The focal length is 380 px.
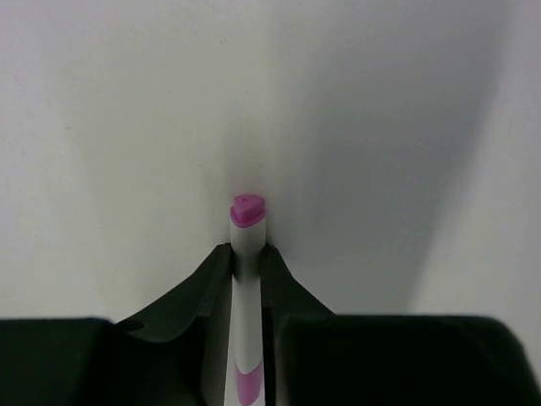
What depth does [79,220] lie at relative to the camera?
0.508 ft

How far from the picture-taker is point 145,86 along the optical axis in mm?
120

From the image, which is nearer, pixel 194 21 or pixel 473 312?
pixel 194 21

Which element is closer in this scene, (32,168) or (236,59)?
(236,59)

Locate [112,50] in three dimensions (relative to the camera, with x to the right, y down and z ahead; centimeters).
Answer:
(-4.8, -4.7, 11.5)

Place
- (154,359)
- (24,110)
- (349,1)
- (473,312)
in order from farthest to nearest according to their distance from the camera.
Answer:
1. (473,312)
2. (24,110)
3. (349,1)
4. (154,359)

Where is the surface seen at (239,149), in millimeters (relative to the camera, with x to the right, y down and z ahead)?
(-10, -18, 127)

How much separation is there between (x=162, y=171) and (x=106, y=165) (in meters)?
0.022

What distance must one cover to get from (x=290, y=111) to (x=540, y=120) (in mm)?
72

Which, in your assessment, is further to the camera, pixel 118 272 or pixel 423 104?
pixel 118 272

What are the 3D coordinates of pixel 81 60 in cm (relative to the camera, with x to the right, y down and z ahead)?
(-5.9, -4.5, 11.8)

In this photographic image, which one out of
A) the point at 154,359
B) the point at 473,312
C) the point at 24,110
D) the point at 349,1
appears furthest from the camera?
the point at 473,312

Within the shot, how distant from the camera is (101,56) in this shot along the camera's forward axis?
0.117 meters

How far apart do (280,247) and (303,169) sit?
35 mm

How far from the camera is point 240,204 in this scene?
13.3 cm

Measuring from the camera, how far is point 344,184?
0.423 ft

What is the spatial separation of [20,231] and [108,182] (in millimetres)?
56

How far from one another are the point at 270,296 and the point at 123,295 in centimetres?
11.0

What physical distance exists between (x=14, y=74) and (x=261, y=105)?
0.083 m

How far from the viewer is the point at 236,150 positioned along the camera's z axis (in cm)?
12.8

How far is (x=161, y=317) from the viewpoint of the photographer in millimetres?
77

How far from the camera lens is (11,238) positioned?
16.6 centimetres

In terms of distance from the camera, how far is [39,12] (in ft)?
0.368
